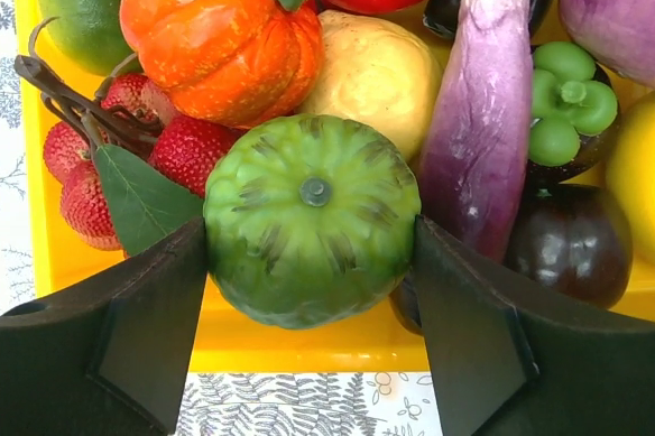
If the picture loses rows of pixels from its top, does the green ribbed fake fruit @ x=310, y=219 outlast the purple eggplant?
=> yes
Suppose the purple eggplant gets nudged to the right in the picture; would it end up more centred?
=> no
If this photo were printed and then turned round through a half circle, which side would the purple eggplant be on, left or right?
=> left
